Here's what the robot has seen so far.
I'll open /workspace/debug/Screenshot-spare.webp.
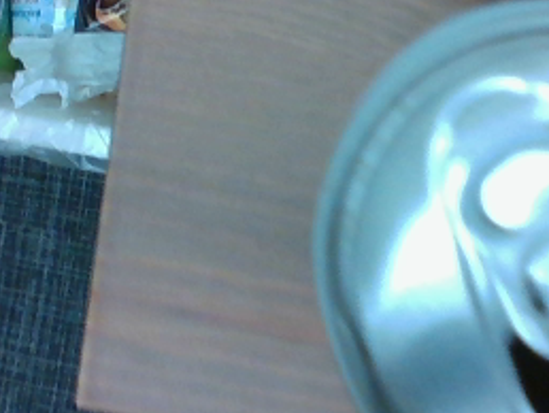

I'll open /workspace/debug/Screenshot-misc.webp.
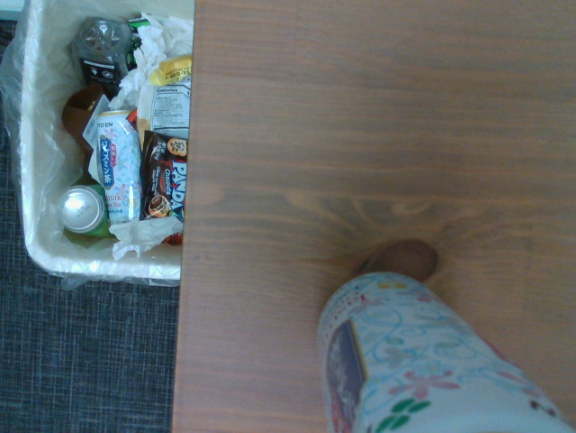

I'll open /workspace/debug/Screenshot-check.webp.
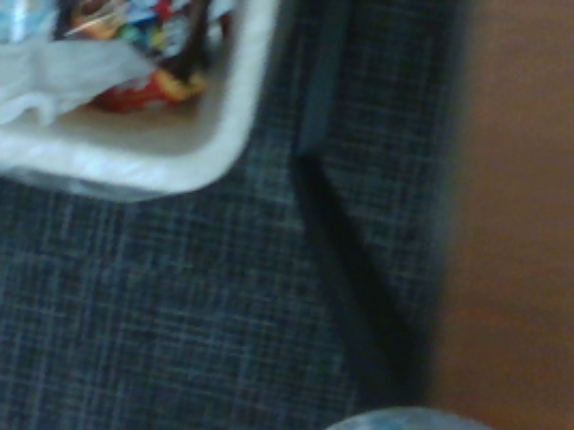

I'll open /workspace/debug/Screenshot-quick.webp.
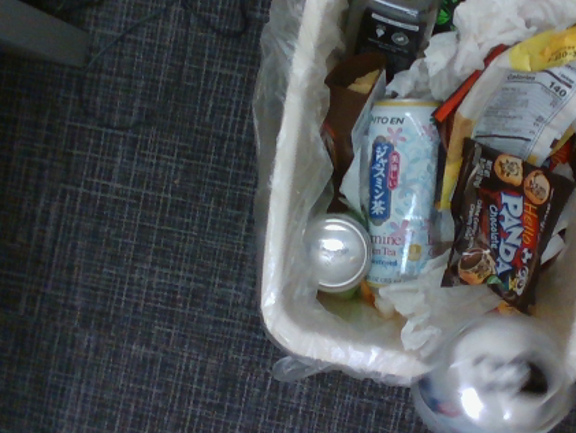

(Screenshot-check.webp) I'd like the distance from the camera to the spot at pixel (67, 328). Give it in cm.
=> 101.1cm
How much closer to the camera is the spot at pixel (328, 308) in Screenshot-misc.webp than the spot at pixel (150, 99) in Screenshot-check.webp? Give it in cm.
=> 45.5cm
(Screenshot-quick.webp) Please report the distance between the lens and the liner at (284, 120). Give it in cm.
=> 55.1cm
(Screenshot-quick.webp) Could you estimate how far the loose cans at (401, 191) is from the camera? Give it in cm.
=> 61.0cm
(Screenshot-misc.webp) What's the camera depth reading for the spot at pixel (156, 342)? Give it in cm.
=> 101.8cm
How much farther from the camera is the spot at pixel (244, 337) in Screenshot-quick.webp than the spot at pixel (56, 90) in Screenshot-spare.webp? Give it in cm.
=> 28.7cm
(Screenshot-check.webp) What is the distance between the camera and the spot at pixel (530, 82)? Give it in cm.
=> 22.9cm
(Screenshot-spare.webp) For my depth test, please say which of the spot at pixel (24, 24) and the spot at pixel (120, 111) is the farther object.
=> the spot at pixel (24, 24)
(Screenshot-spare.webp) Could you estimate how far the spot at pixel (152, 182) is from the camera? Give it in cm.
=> 29.0cm
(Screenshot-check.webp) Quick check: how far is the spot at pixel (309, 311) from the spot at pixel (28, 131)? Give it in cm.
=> 45.9cm
